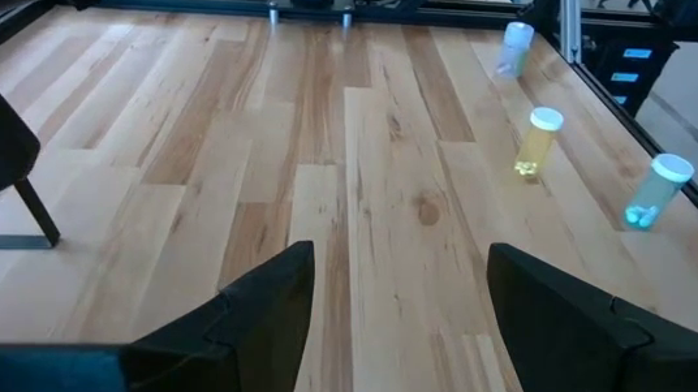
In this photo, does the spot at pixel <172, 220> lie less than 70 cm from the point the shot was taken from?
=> Yes.
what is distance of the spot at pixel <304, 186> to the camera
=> Around 36.1 cm.
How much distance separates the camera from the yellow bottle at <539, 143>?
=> Around 36.1 cm.
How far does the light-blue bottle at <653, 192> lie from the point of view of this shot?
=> Around 32.1 cm.
